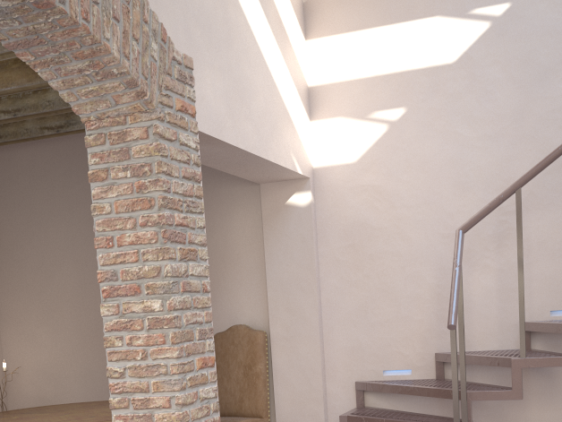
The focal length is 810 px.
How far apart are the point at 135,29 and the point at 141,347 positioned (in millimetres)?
1400

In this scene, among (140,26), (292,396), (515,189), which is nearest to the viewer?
(140,26)

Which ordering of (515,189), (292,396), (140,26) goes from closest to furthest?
(140,26) → (515,189) → (292,396)

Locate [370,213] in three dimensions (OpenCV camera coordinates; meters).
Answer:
(0.63, 0.03, 5.94)

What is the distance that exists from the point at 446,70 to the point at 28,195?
137 inches

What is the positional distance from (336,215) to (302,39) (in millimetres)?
1221

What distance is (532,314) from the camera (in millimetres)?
5467

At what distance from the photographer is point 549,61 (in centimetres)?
562

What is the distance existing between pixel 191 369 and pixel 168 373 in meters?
0.14

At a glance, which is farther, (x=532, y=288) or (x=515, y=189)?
(x=532, y=288)

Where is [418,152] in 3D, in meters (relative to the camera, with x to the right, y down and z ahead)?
(0.95, -0.38, 5.86)

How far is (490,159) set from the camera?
5.68m

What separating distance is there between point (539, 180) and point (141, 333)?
3007 mm

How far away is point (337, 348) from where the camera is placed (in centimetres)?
592

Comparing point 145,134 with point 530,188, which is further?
point 530,188

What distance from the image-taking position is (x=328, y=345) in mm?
5942

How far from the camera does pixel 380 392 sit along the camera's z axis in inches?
227

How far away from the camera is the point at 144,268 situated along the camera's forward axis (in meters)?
3.89

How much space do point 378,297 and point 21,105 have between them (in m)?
2.74

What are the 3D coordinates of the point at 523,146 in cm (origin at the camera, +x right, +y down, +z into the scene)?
(160, -41, 561)

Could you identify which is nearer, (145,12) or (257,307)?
(145,12)

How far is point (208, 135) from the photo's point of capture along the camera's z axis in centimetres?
449

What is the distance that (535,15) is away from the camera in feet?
18.6
